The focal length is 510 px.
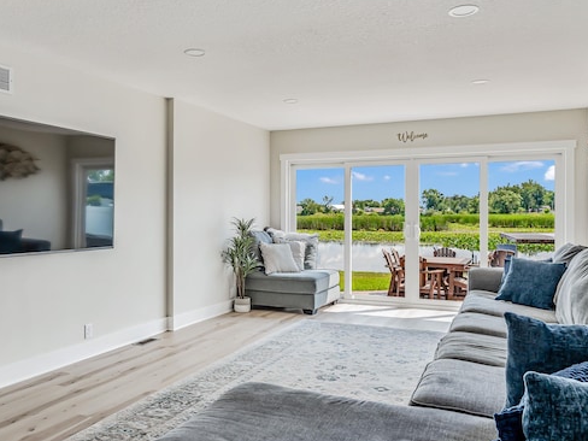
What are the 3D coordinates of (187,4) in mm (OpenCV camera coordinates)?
(-615, -1246, 2918)

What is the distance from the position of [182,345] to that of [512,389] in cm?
366

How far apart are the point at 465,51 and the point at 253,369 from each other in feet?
9.51

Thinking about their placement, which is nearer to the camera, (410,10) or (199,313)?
(410,10)

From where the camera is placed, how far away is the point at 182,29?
10.9 feet

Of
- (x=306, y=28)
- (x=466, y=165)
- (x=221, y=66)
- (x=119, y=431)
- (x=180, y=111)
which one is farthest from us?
(x=466, y=165)

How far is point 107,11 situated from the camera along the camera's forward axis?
300cm

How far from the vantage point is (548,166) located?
21.3 feet

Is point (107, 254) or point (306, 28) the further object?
point (107, 254)

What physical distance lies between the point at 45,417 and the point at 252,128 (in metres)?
4.87

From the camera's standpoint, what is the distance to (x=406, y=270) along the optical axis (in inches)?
278

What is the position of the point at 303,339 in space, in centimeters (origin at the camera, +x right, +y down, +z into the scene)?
(8, 115, 501)

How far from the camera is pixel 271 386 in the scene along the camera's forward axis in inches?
80.8

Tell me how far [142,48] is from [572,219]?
5.23m

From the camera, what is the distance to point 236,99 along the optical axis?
5.44 m

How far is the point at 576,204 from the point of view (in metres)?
6.26

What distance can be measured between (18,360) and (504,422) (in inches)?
141

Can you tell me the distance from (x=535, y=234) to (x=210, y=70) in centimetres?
455

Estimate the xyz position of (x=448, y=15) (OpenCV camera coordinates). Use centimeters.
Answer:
(94, -125, 318)

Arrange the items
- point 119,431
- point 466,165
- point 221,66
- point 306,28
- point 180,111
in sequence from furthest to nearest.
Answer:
point 466,165 → point 180,111 → point 221,66 → point 306,28 → point 119,431

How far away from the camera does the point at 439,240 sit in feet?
22.7

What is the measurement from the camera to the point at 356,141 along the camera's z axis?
7167 mm
